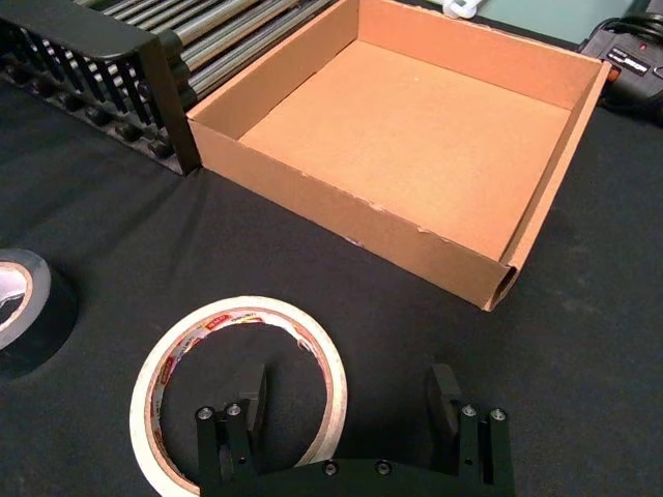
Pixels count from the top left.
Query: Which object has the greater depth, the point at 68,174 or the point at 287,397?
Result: The point at 68,174
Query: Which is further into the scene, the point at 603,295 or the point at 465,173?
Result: The point at 465,173
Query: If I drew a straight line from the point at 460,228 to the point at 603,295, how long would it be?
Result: 8.1 cm
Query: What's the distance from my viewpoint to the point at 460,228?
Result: 23.6 cm
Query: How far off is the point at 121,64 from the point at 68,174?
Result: 9.8 cm
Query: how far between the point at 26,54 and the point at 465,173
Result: 32.0 cm
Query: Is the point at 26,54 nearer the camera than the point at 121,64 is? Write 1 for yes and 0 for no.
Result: 0
